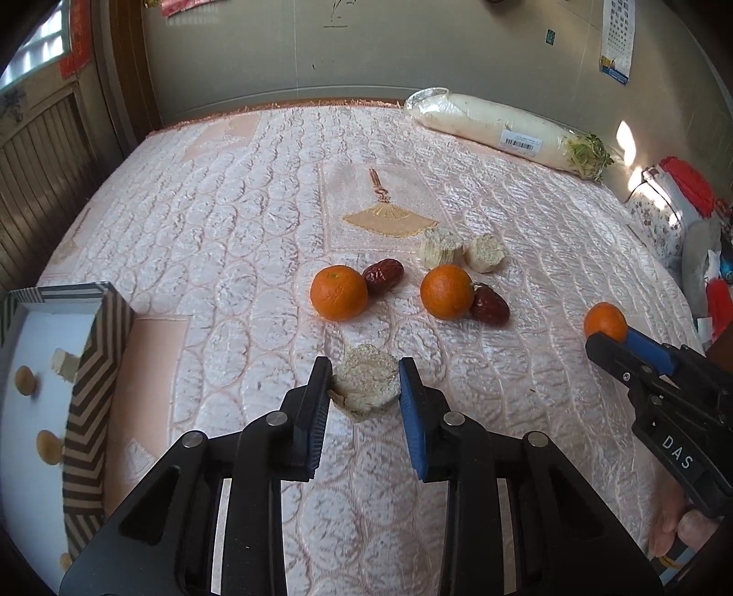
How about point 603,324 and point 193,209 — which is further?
point 193,209

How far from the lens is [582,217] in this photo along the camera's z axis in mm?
254

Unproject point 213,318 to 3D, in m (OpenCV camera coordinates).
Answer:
(-0.094, 0.012, 0.160)

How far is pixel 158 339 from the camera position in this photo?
147mm

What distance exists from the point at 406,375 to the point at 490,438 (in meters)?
0.041

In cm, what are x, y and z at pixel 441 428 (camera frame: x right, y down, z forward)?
(2.3, 3.8, 7.4)

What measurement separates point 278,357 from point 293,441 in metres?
0.081

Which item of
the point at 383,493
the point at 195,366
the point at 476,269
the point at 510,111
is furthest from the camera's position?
the point at 510,111

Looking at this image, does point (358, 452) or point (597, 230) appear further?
point (597, 230)

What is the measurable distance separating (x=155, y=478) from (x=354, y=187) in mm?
254

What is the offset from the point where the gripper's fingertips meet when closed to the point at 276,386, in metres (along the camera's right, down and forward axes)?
(-0.045, 0.011, 0.008)

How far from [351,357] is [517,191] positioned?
0.908ft

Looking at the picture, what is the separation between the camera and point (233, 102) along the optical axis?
50.8 centimetres

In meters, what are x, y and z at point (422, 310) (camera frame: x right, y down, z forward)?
(0.037, 0.006, 0.173)

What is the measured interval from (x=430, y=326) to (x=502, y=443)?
102 millimetres

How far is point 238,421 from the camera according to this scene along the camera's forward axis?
12.6 centimetres

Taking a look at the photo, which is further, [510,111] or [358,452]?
[510,111]

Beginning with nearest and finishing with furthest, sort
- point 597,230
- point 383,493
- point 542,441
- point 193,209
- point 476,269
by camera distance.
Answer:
point 542,441
point 383,493
point 476,269
point 193,209
point 597,230

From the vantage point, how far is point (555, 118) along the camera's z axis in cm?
57.7

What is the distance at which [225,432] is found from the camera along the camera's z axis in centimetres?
12.2

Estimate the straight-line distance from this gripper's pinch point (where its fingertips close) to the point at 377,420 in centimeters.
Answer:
2.7

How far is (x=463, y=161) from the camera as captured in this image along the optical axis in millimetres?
298

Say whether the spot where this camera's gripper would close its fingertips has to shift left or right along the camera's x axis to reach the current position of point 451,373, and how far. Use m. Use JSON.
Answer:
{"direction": "right", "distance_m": 0.050}

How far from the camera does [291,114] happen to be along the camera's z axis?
362 mm

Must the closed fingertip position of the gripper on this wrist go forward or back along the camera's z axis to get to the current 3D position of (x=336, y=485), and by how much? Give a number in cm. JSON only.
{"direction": "back", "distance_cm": 1.8}

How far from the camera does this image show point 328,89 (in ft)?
1.739

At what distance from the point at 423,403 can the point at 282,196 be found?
0.213 metres
